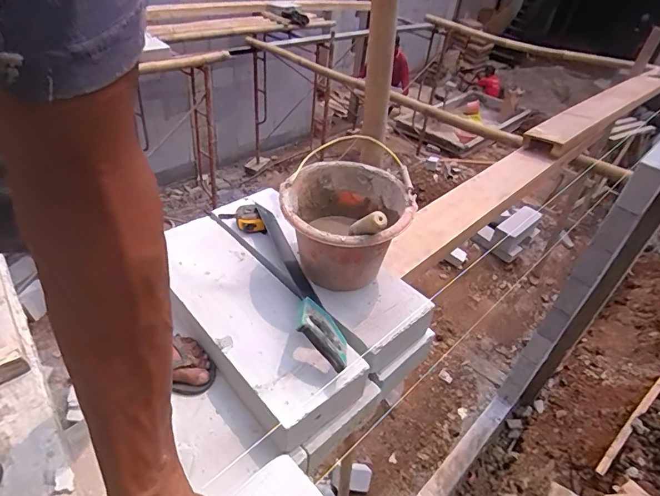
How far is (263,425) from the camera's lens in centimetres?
78.1

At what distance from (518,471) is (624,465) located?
48.9cm

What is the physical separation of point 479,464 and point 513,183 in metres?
1.620

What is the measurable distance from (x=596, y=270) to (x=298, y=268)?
1.401 metres

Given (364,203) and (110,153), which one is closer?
(110,153)

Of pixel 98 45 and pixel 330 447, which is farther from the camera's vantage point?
pixel 330 447

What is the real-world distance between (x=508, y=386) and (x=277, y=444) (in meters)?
1.970

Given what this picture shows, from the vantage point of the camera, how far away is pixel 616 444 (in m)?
2.188

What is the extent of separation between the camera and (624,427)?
7.325ft

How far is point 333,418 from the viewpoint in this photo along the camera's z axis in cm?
79.7

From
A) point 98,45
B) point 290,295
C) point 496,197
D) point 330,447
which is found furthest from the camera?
point 496,197

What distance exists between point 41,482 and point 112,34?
0.828 metres

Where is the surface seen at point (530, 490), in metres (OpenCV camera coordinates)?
(1.021, 1.230, 2.190)

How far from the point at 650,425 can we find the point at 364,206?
7.102 feet

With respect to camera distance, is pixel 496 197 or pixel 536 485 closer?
pixel 496 197

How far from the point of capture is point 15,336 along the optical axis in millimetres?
902

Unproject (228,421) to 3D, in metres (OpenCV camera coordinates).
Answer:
(-0.186, 0.317, 0.788)

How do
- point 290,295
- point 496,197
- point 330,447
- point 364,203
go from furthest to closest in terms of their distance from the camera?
1. point 496,197
2. point 364,203
3. point 290,295
4. point 330,447

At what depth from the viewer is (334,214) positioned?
3.311ft

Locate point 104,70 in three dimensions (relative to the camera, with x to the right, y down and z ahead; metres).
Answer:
(-0.103, -0.081, 0.197)

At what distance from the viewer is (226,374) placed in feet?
2.795

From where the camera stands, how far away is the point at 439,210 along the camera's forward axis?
1505mm

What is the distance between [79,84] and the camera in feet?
0.625
